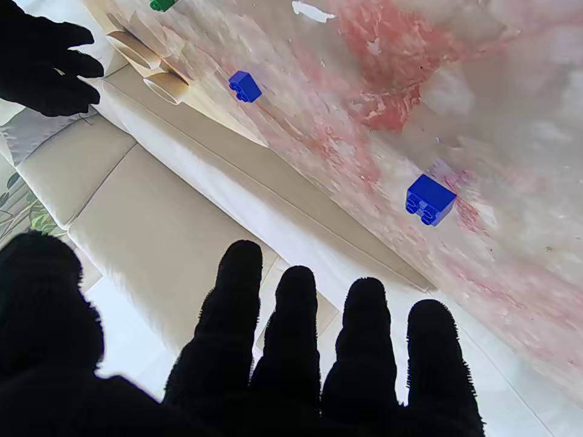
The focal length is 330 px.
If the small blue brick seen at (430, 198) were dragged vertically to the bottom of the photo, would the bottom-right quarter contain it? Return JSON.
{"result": "yes"}

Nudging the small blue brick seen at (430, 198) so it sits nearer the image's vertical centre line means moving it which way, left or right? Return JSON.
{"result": "left"}

